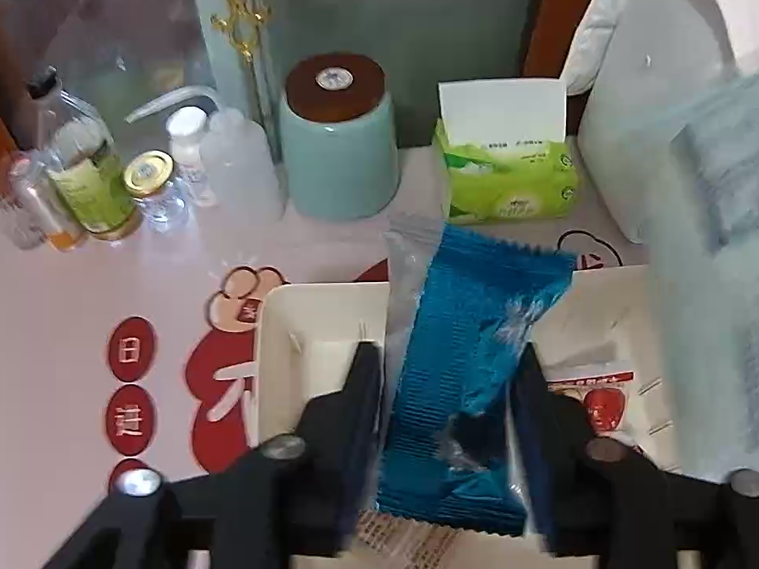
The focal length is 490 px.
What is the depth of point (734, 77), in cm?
27.4
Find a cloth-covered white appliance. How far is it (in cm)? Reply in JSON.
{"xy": [678, 56], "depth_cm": 33.2}
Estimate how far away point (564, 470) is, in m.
0.073
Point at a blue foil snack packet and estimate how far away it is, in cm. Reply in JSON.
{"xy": [473, 348], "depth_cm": 10.8}
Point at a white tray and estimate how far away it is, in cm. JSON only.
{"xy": [315, 333], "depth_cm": 38.3}
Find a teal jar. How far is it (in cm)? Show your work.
Pixel: (338, 151)
Edges: (281, 144), (395, 130)
Size in the image = √((395 - 281)² + (144 - 130)²) = 115 px
True size ≈ 10.1 cm
Depth = focal length · true size / size in the image = 490 · 10.1 / 115 = 43.0 cm
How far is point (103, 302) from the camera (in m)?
0.393
